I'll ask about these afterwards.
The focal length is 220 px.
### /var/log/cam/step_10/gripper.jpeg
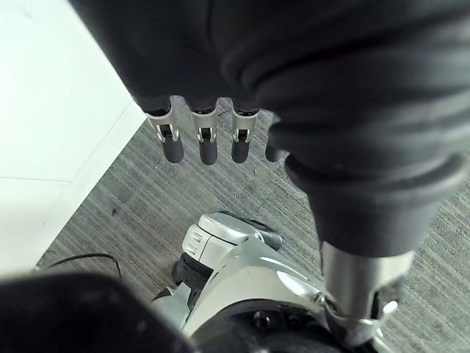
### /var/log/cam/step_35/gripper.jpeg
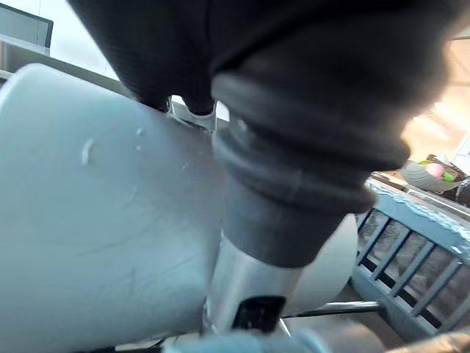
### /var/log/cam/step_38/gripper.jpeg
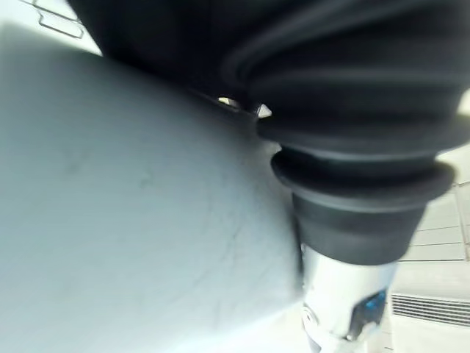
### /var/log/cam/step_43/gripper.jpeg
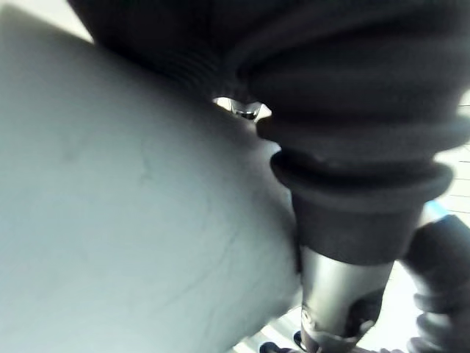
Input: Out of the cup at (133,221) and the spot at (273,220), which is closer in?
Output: cup at (133,221)
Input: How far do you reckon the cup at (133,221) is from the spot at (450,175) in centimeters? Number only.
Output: 8.4
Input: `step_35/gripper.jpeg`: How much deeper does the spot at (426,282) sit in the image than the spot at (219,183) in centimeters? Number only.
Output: 9.5
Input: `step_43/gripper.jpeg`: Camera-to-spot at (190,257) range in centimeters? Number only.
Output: 6.1
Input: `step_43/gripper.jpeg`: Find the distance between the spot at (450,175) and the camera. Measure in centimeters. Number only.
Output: 6.0
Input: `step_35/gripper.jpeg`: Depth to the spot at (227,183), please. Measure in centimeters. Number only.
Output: 6.2
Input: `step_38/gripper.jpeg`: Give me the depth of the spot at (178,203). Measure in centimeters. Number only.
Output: 6.0
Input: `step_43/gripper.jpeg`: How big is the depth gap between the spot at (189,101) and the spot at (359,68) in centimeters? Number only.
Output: 2.4
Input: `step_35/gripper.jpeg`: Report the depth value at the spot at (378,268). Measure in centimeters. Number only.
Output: 20.3
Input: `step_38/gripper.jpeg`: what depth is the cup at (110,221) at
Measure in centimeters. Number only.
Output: 5.2
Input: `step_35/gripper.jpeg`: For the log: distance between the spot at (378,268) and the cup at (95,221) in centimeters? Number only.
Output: 22.8
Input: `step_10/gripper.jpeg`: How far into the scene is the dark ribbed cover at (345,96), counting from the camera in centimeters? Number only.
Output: 4.9
